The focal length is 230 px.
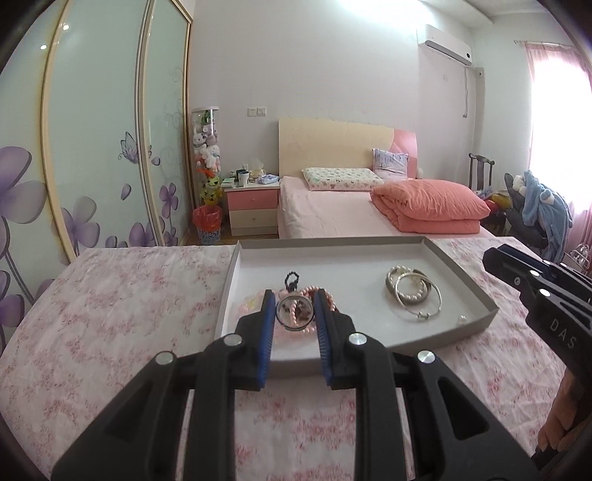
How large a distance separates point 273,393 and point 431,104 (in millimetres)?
2972

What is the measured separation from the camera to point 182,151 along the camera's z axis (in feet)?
6.003

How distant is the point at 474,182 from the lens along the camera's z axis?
2005mm

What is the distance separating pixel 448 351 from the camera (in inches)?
7.46

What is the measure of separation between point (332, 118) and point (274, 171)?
31.30 inches

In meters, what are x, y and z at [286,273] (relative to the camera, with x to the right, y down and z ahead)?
(-0.013, 0.046, 0.324)

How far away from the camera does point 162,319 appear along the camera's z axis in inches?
9.22

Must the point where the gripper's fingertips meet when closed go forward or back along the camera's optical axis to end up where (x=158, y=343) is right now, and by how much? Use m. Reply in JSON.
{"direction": "forward", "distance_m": 0.071}

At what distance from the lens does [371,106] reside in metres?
1.953

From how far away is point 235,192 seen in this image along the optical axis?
1863mm

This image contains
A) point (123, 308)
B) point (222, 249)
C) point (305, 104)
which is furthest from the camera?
point (305, 104)

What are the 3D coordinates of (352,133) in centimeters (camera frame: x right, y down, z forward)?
(56.0, -105.9, 201.1)

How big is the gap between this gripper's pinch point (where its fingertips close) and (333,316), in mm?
40

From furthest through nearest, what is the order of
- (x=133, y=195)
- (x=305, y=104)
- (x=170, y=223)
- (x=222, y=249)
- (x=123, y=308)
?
(x=305, y=104) → (x=170, y=223) → (x=133, y=195) → (x=222, y=249) → (x=123, y=308)

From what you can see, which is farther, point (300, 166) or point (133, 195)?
point (300, 166)

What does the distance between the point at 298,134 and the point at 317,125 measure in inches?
8.00

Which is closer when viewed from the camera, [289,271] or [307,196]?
[289,271]

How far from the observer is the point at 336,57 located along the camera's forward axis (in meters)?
1.680

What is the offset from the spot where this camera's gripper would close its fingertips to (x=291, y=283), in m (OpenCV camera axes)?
(-0.004, 0.020, 0.160)

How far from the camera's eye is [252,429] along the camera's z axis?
0.437 feet

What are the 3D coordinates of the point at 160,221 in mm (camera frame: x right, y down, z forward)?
(-972, -143, 1435)

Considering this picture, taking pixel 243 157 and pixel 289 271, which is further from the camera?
pixel 243 157

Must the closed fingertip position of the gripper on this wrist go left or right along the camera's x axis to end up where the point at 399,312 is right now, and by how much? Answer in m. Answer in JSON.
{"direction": "right", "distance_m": 0.130}

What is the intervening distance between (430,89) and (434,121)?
400mm

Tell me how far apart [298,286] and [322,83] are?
221.4cm

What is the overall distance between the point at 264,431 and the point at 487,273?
433 mm

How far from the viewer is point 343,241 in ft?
1.187
